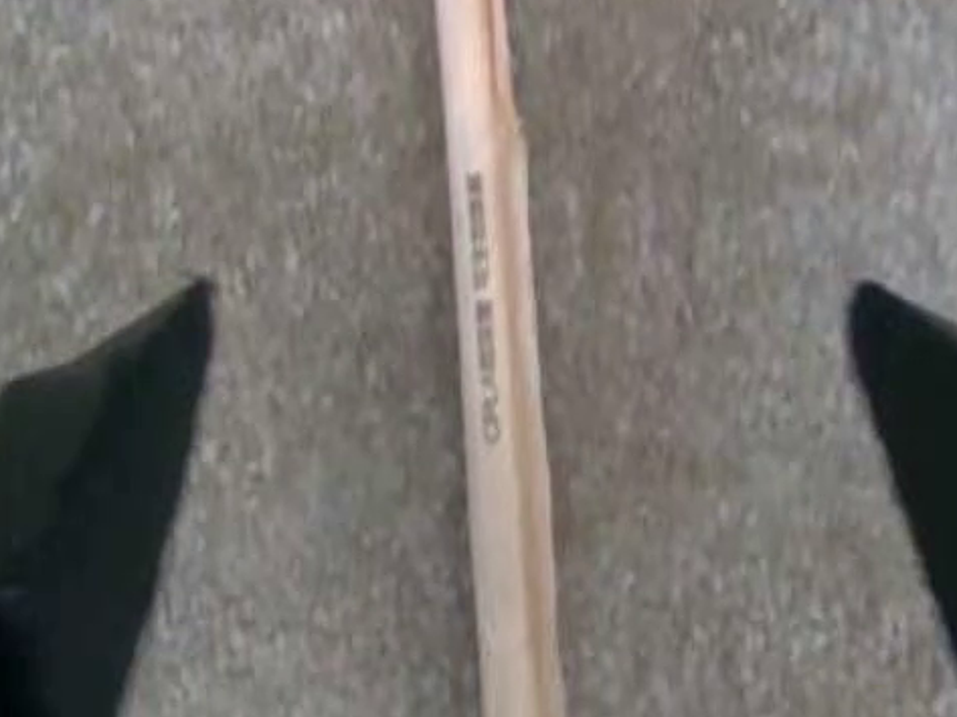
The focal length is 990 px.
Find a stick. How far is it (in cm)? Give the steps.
Location: (492, 308)
Edges: (456, 305), (535, 299)
Apparent size = √((535 - 456)² + (305 - 299)²) = 79 px
Real size ≈ 1.4 cm
Distance from the camera = focal length · real size / apparent size = 990 · 1.4 / 79 = 17.5 cm
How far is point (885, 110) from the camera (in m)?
0.193
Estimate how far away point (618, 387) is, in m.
0.190
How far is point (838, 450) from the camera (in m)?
0.189
